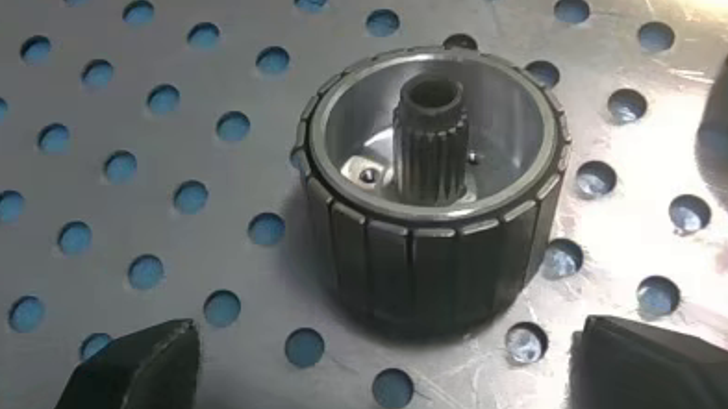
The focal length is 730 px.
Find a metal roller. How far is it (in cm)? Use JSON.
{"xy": [432, 148], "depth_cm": 9.4}
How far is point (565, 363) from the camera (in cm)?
10.7
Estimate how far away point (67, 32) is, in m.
0.14
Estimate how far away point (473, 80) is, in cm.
10.3
